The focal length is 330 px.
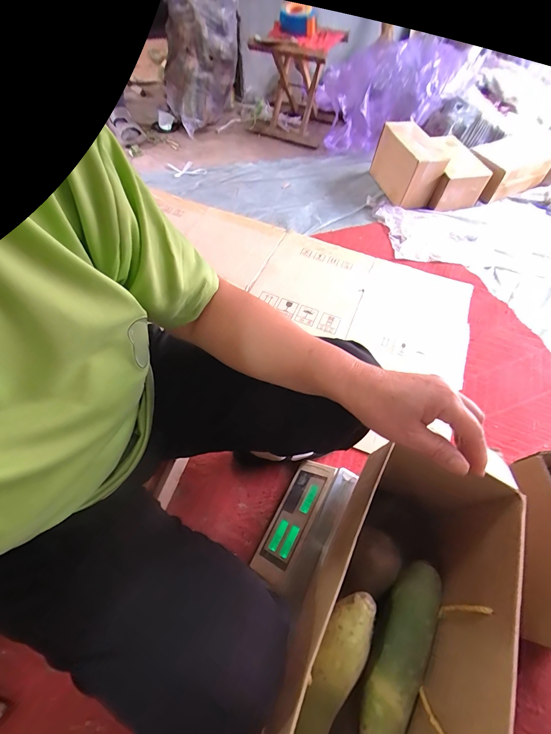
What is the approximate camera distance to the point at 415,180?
1265mm

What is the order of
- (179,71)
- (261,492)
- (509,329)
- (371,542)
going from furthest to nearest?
(179,71)
(509,329)
(261,492)
(371,542)

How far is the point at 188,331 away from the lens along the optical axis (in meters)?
0.360

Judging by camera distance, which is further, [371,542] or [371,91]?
[371,91]

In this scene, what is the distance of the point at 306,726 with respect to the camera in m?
0.332

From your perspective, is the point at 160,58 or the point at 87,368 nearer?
the point at 87,368

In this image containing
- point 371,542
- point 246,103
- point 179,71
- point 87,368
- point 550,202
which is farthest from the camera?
point 246,103

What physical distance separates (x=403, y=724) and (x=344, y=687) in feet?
0.321

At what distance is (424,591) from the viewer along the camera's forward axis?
0.401 meters

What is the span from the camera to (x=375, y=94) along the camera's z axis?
1304 millimetres

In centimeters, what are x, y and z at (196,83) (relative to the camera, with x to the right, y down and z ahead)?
(-33.6, -121.1, 138.9)

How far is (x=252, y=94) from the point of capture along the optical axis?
1676mm

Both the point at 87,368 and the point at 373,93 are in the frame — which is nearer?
the point at 87,368

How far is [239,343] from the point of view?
340 millimetres

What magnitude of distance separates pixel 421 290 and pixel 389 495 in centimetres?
70.3

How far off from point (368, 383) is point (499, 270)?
107.6 cm

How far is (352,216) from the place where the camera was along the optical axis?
3.837 feet

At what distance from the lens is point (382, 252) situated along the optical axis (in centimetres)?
108.7

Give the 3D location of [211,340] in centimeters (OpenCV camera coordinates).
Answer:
(-6.9, -2.9, 35.3)

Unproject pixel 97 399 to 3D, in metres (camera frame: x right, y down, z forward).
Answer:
(-0.145, 0.027, 0.265)

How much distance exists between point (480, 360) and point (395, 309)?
270 millimetres

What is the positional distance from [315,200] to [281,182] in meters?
0.189

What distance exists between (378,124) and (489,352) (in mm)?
1009
